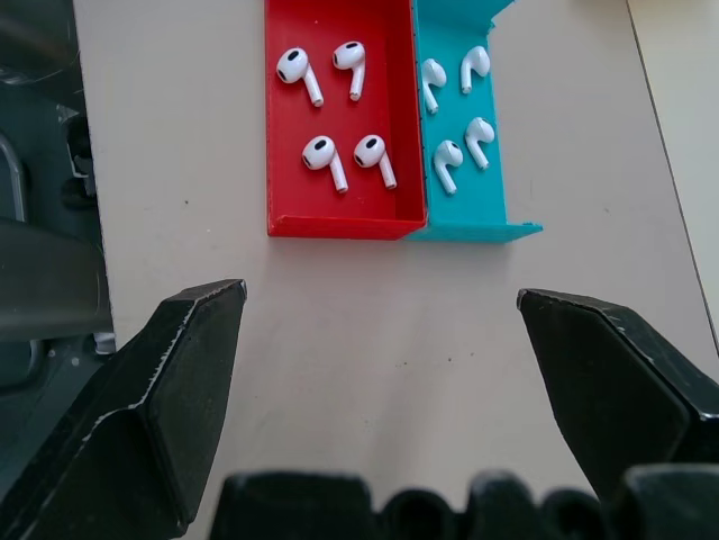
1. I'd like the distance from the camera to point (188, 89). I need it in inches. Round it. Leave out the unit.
8
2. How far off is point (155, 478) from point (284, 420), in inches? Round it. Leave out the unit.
6
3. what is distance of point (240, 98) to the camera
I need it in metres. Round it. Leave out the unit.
0.22
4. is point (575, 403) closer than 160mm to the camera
Yes
